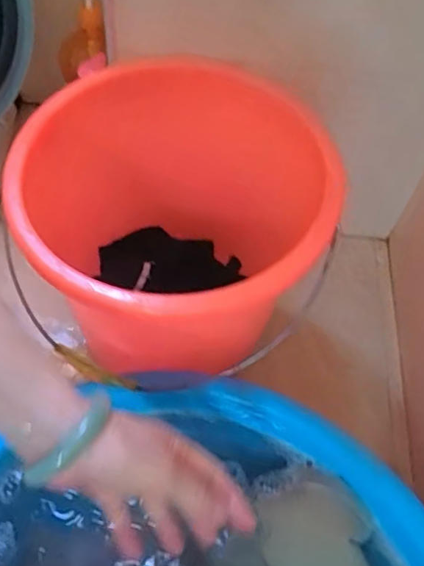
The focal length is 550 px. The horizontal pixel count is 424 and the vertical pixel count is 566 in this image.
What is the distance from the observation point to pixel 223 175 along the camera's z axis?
65.0 centimetres

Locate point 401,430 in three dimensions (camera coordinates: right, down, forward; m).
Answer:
(0.223, 0.174, 0.693)

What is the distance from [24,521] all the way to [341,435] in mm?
300

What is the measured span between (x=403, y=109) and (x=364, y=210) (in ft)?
0.602

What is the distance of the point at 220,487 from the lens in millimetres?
377

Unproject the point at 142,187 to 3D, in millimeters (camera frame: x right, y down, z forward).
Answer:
(-93, -127, 703)

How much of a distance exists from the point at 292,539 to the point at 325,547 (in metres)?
0.027

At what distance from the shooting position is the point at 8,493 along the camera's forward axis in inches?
19.40

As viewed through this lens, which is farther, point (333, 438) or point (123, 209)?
point (123, 209)

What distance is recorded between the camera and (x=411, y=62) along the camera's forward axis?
2.031 feet

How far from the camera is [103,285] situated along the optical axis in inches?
17.13

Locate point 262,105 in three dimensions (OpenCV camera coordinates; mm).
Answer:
(50, -184, 560)

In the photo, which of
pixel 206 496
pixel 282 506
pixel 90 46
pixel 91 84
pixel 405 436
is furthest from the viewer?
pixel 90 46

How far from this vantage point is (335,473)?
0.530m

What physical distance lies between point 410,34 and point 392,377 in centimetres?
40.7

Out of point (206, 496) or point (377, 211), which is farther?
point (377, 211)

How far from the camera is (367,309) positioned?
0.790 metres

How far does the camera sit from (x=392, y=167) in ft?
2.510

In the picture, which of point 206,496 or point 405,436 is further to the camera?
point 405,436

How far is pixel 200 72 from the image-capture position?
568 millimetres

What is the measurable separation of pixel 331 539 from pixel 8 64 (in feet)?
2.262

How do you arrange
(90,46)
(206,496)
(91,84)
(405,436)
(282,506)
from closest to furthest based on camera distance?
1. (206,496)
2. (282,506)
3. (91,84)
4. (405,436)
5. (90,46)

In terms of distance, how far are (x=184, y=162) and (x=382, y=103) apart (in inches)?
10.08
